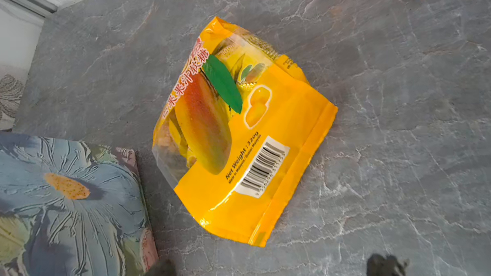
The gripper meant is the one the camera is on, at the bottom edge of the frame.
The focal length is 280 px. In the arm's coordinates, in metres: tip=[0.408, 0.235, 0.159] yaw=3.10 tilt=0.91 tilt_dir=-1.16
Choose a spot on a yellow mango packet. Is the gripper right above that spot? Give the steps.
Yellow mango packet: pixel (245, 121)
Where the gripper would land: (356, 245)
Gap right in the image ≈ -0.066 m
Gap up in the image ≈ 0.087 m
Image right, in the arm's axes = (cos(yaw), sin(yaw)) = (cos(3.10), sin(3.10)) = (-0.999, 0.042)
Image up, in the arm's axes = (-sin(yaw), cos(yaw)) = (-0.042, -0.999)
Move = gap right × image right + gap up × image up = -0.066 × (-0.999, 0.042) + 0.087 × (-0.042, -0.999) = (0.062, -0.090) m
Target = tip + move = (0.408, 0.235) + (0.062, -0.090) = (0.470, 0.145) m
Length of the move = √(0.062² + (-0.090)²) = 0.109 m
Lined up (within 0.02 m)? 0.109 ≥ 0.02, so no
